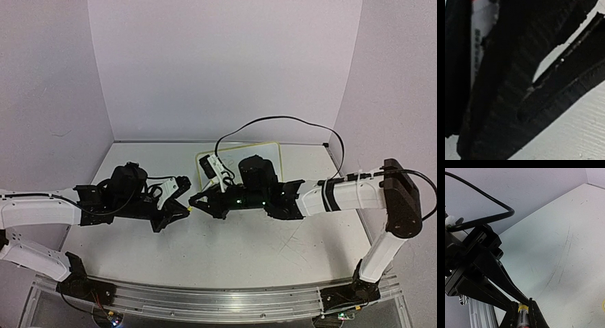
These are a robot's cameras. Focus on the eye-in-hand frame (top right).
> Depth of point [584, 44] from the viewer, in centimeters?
7.6
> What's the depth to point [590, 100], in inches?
11.5
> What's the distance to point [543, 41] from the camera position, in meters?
0.052
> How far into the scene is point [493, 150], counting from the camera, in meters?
0.063
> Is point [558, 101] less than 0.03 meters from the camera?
No.
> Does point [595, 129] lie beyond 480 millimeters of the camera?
No.
